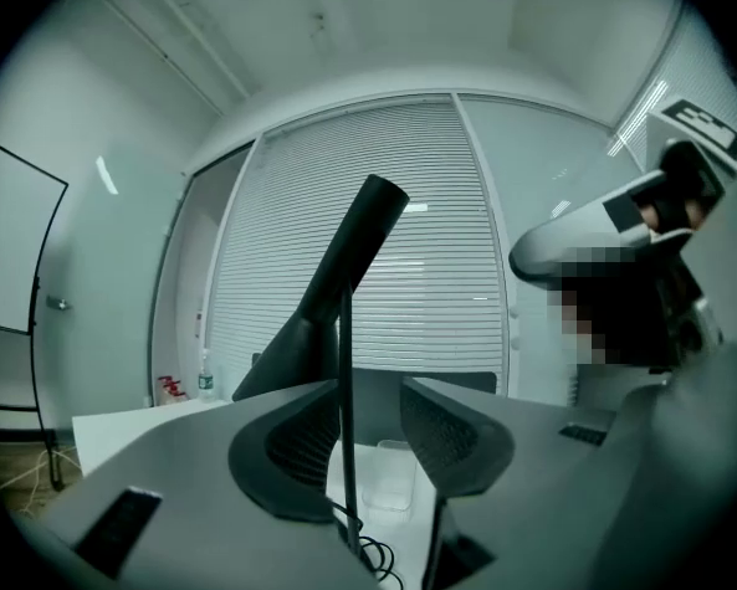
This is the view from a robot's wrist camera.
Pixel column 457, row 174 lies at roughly 595mm from the camera.
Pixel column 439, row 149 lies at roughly 628mm from the camera.
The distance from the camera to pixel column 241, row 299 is 695mm.
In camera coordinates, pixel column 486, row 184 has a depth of 543mm.
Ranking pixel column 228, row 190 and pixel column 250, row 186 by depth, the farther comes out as pixel column 228, row 190.
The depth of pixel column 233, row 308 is 698mm.
